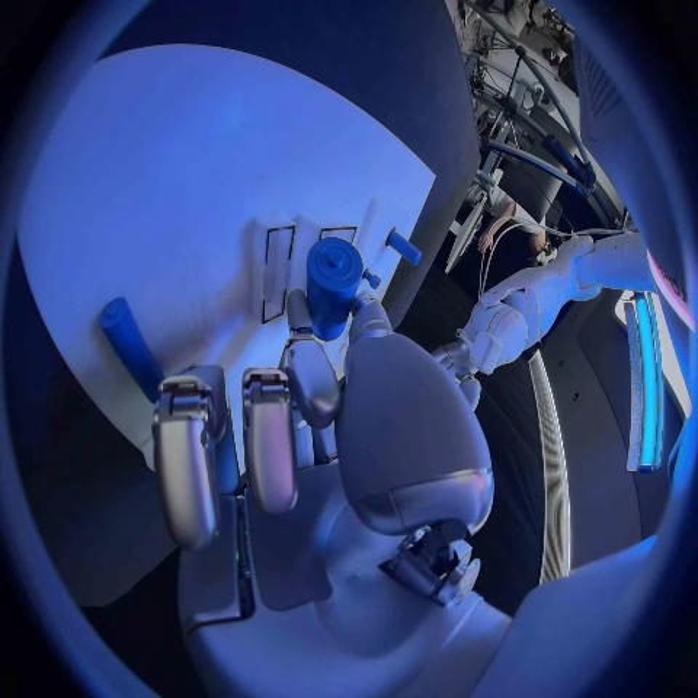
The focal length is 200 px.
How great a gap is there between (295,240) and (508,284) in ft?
1.227

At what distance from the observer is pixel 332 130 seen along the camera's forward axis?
9.0 cm

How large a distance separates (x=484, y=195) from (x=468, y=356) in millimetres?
1334

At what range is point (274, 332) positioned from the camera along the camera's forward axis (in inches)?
6.39

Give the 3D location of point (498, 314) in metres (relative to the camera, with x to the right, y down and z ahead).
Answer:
(0.262, -0.045, 0.268)

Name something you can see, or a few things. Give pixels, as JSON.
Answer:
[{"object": "blue peg", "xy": [332, 275]}]

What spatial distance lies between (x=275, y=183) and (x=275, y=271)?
41 millimetres

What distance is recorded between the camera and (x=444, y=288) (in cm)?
191.1

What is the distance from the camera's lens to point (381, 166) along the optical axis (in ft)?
0.463

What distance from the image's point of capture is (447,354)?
31.3 centimetres

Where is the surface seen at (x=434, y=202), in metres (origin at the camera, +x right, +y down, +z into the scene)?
(0.165, -0.212, 0.296)

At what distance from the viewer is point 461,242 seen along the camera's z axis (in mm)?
1274

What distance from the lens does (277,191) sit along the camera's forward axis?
0.091 m

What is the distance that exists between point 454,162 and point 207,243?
0.401 metres

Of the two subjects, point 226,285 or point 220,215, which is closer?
point 220,215

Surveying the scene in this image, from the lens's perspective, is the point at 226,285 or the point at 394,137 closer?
the point at 226,285

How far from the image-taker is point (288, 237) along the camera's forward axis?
102 mm

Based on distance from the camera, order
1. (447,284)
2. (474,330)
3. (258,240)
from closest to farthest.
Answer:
(258,240)
(474,330)
(447,284)
